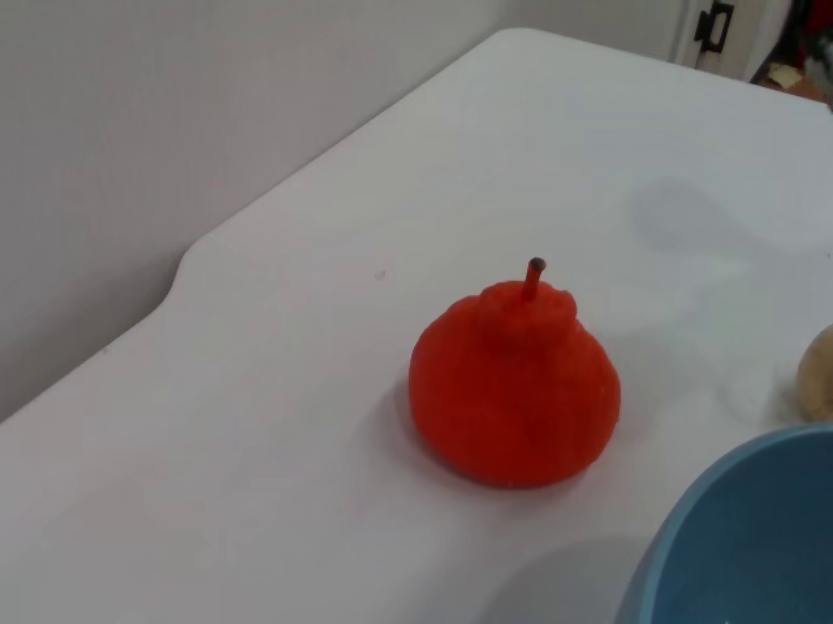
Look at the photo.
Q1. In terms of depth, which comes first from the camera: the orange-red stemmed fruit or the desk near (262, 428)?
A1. The orange-red stemmed fruit

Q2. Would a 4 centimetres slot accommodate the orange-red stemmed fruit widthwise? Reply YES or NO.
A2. NO

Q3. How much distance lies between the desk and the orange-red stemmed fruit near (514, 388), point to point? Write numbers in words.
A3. Eleven centimetres

